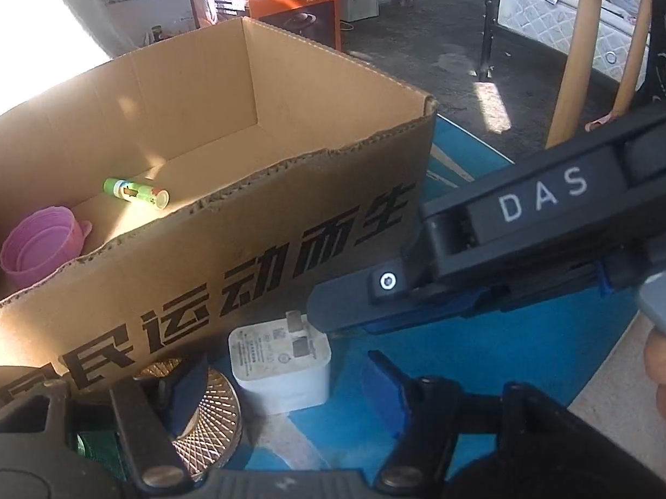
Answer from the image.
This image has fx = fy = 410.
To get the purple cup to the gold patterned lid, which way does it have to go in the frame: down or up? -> Down.
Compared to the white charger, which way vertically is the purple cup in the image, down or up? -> Up.
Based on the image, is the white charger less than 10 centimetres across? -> Yes.
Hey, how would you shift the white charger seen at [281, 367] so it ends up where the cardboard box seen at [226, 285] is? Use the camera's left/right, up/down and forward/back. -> Left 2.5 centimetres, then up 3.5 centimetres, then forward 1.4 centimetres.
